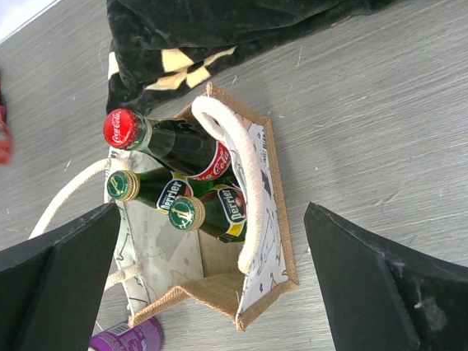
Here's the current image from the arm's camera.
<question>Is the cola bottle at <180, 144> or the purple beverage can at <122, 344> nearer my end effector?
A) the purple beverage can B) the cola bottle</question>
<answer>B) the cola bottle</answer>
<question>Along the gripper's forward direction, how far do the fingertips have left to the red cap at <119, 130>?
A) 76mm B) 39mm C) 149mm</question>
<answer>A) 76mm</answer>
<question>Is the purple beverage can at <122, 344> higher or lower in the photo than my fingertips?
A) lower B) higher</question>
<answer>A) lower</answer>
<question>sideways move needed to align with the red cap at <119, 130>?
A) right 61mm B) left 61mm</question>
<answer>B) left 61mm</answer>
